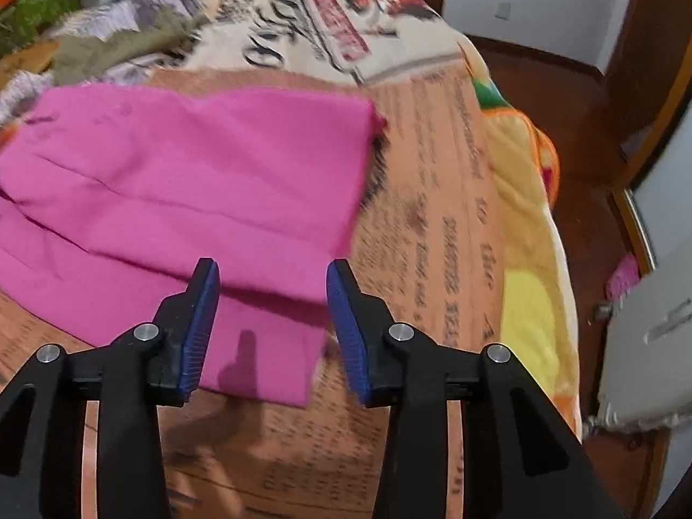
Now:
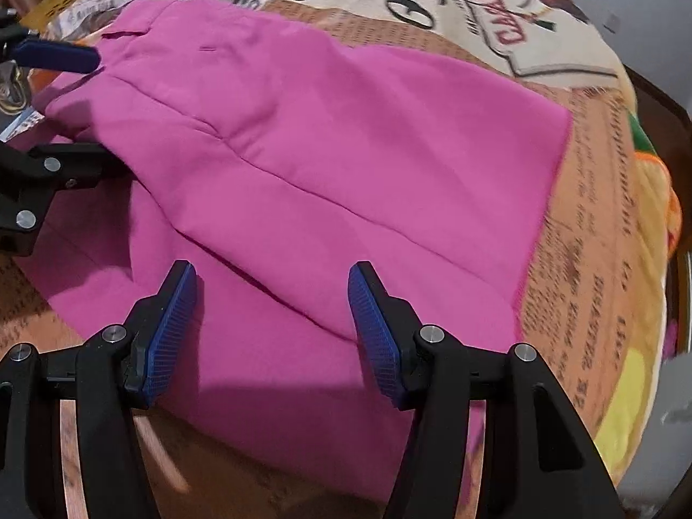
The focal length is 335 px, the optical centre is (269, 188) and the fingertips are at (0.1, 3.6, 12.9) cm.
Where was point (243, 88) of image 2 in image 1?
[119, 148]
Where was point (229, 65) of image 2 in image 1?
[110, 132]
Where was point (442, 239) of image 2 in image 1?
[262, 214]
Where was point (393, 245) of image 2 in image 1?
[223, 225]
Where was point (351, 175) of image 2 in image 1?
[193, 189]
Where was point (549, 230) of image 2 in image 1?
[385, 192]
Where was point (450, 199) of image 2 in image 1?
[269, 188]
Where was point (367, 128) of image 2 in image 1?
[210, 155]
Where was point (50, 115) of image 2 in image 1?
out of view
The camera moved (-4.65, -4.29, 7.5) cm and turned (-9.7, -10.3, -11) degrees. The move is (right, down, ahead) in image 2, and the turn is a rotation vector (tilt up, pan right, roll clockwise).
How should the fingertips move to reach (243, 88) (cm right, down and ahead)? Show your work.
Same point in image 1: (119, 148)
Lens distortion: too large to triangulate
Estimated depth ≈ 17.8 cm
Right of the camera ≈ -1.5 cm
Down from the camera ≈ -5.5 cm
From the fingertips = (right, down, depth) - fingertips = (-1.5, -5.5, 17.8) - (0.1, 3.6, 12.9) = (-1.6, -9.1, 4.9) cm
Between the fingers? no
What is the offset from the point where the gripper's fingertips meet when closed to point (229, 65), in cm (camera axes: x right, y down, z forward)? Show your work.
Same point in image 1: (110, 132)
Lens distortion: too large to triangulate
Estimated depth ≈ 18.7 cm
Right of the camera ≈ -2.4 cm
Down from the camera ≈ -7.3 cm
From the fingertips = (right, down, depth) - fingertips = (-2.4, -7.3, 18.7) - (0.1, 3.6, 12.9) = (-2.5, -10.9, 5.8) cm
Between the fingers? no
